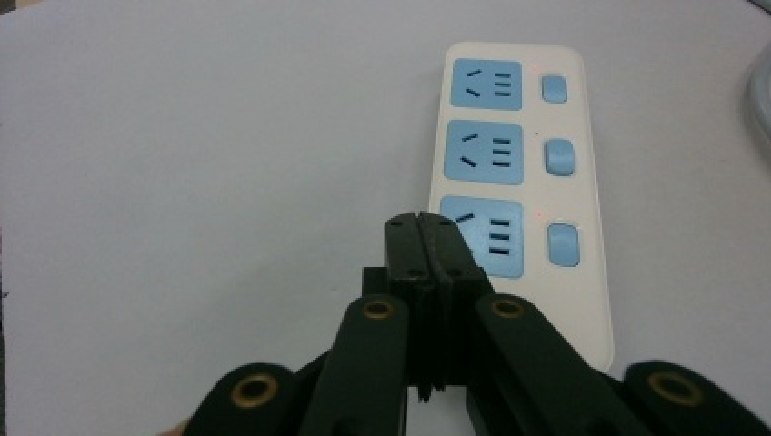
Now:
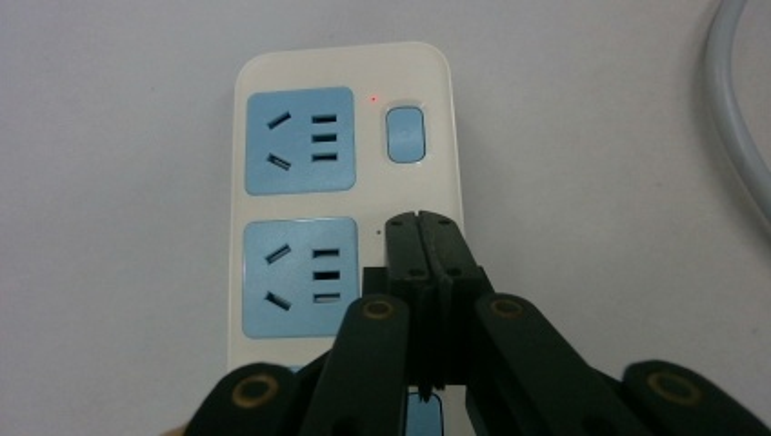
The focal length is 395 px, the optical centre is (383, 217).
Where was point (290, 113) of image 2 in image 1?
[480, 70]
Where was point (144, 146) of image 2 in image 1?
[359, 95]
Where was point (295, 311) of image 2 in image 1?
[479, 169]
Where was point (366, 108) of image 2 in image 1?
[529, 73]
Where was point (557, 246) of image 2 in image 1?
[647, 187]
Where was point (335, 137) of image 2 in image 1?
[509, 84]
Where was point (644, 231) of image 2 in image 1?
[713, 187]
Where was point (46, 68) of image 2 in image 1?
[301, 48]
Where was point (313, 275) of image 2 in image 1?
[492, 151]
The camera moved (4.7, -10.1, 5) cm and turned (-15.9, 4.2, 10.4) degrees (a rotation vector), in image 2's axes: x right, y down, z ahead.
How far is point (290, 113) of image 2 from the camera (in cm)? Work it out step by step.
Match in image 1: (480, 70)
Lens distortion: small
Without the rotation = (480, 70) rotated by (15.9, -4.2, -10.4) degrees = (420, -85)
Parallax in y = -85 - 113 = -198 px
Pixels from centre = -85 - 217 = -302 px
Depth = (focal length * move down - pixels from centre * move ahead) / parallax = (395 * (-10.1) - (-302) * 5) / (-198) = (-3989.5 - (-1510)) / (-198) = -2479.5 / (-198) = 12.5 cm
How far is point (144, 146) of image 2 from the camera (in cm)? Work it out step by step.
Match in image 1: (359, 95)
Lens distortion: small
Without the rotation = (359, 95) rotated by (15.9, -4.2, -10.4) degrees = (288, -31)
Parallax in y = -31 - 146 = -177 px
Pixels from centre = -31 - 217 = -248 px
Depth = (focal length * move down - pixels from centre * move ahead) / parallax = (395 * (-10.1) - (-248) * 5) / (-177) = (-3989.5 - (-1240)) / (-177) = -2749.5 / (-177) = 15.5 cm
